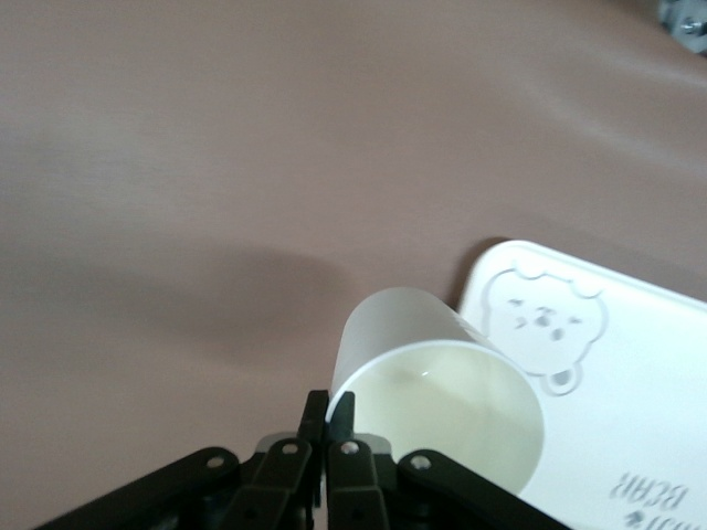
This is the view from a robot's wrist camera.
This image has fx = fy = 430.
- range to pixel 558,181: 312 mm.
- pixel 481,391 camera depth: 185 mm.
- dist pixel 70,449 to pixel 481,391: 283 mm.
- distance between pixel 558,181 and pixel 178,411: 319 mm.
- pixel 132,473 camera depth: 299 mm.
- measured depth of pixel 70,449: 292 mm.
